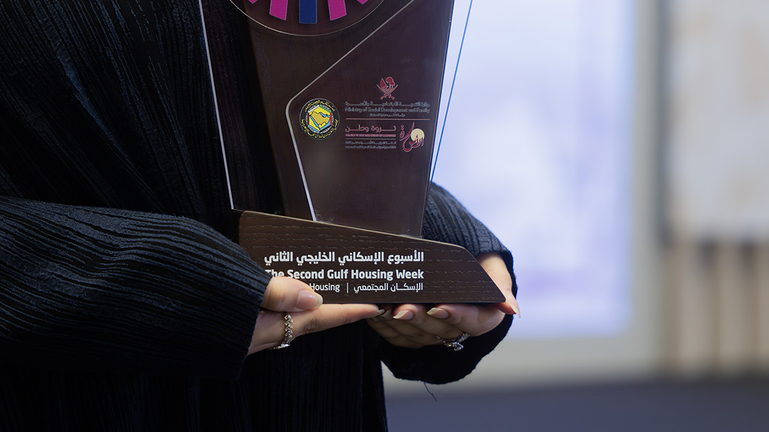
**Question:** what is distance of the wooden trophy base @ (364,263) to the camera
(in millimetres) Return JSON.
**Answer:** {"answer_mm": 601}

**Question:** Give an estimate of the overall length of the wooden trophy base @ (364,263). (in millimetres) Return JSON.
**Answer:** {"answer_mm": 141}

